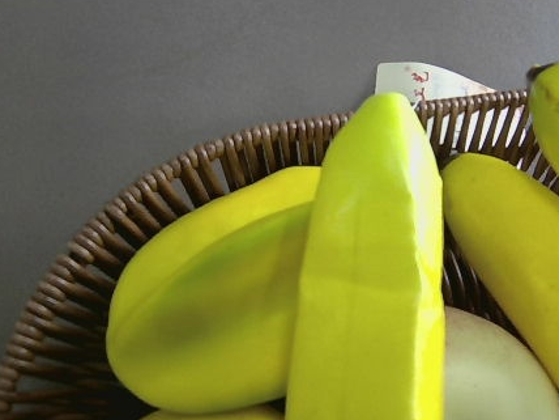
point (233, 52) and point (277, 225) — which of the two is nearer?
point (277, 225)

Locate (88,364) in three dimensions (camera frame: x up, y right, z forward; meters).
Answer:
(-0.050, -0.062, 0.200)

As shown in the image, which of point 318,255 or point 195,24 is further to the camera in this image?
point 195,24

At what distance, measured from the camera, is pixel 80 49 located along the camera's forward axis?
0.830 ft

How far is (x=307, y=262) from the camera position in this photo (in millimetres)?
140

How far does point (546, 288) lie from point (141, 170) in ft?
0.51

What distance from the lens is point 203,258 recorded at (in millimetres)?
171

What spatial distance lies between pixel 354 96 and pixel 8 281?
0.16 meters

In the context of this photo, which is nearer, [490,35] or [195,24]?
[195,24]

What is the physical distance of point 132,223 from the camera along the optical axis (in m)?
0.20

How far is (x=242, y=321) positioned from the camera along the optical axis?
16.1cm

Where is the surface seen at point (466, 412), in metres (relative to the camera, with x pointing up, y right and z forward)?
(-0.055, 0.051, 0.162)

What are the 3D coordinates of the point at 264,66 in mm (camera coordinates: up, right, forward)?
(63, -6, 263)

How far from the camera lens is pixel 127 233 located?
199mm

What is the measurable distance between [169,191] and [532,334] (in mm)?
122

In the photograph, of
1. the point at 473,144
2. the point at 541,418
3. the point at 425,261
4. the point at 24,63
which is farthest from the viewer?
the point at 24,63

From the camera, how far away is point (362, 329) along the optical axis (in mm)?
128

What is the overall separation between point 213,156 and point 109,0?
0.338 feet

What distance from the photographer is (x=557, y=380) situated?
0.558 feet

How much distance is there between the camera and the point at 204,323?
0.17 metres

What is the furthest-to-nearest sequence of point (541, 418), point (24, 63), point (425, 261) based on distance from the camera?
1. point (24, 63)
2. point (541, 418)
3. point (425, 261)

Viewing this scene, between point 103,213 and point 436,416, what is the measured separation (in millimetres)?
121

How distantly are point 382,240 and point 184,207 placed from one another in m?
0.09
